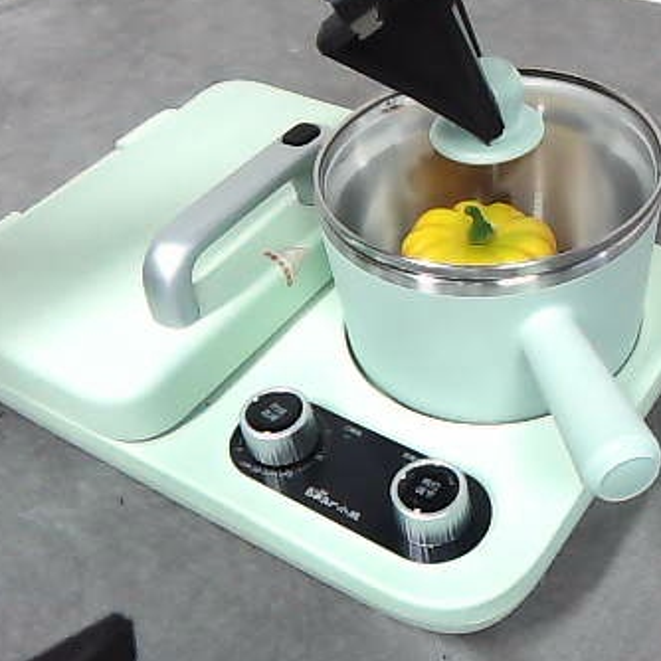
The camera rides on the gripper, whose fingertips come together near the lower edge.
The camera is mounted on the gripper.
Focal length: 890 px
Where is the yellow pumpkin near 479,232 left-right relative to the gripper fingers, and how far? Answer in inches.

Right by 0.6 inches.

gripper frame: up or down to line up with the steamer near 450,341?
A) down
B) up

A)

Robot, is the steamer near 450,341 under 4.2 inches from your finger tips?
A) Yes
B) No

B)

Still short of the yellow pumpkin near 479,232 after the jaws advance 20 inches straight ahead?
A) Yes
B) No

B)

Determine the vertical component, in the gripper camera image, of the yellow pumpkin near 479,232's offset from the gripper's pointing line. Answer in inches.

Up by 0.2 inches.

